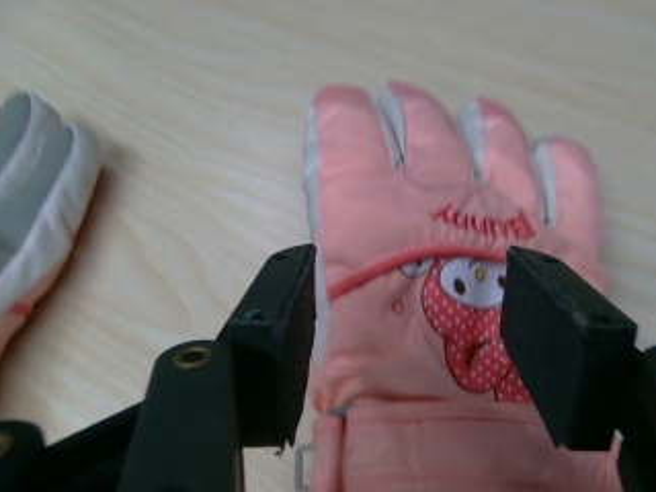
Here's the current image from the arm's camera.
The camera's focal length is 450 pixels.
Estimate how far from the lens point column 25, row 124 is.
(A) 18.4in
(B) 3.9in
(C) 8.5in
C
What is the depth value of point column 353, row 156?
(A) 24.2in
(B) 2.8in
(C) 11.8in
(D) 5.8in
D
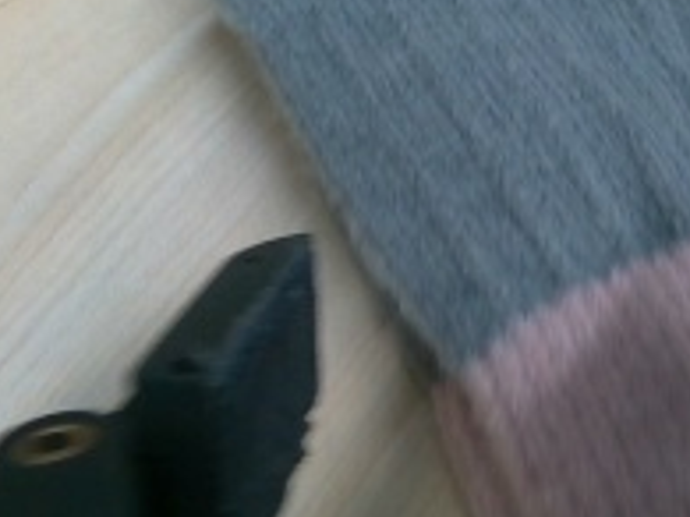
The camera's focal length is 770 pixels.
Estimate how far from the lens point column 429, row 19 is.
(A) 6.2in
(B) 3.3in
(C) 0.9in
(D) 1.8in
A
What is the depth value of point column 93, row 324?
(A) 10.5in
(B) 5.7in
B
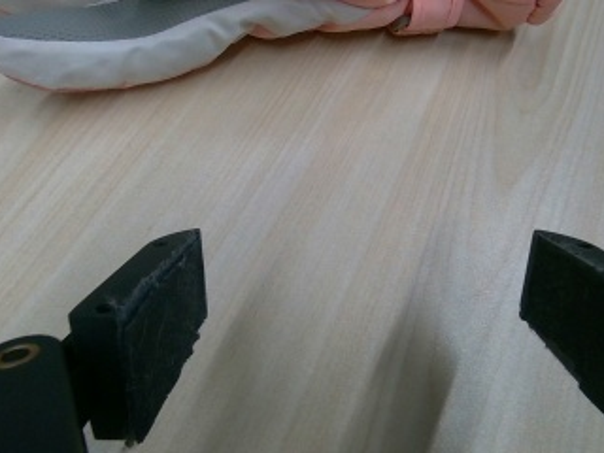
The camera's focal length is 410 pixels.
Estimate how far from the lens point column 584, row 185 is.
(A) 34.9in
(B) 10.5in
(C) 19.2in
(D) 5.8in
D
What is the depth value of point column 414, row 302?
(A) 4.9in
(B) 2.9in
(C) 8.4in
(D) 14.3in
A
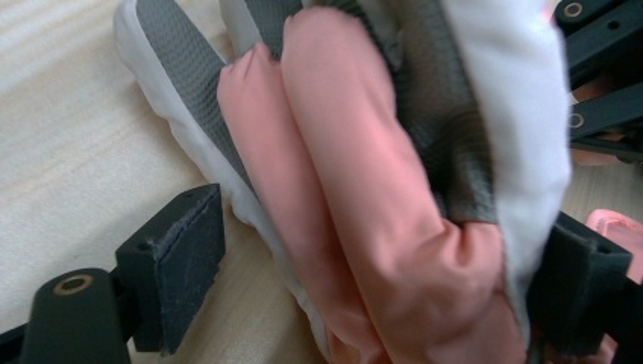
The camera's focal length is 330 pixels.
Estimate how far from the lens point column 372, row 308 is.
(A) 4.2in
(B) 1.8in
(C) 2.7in
(D) 1.2in
C
What is the depth value of point column 435, row 267?
(A) 2.5in
(B) 4.6in
(C) 8.8in
(D) 16.5in
A
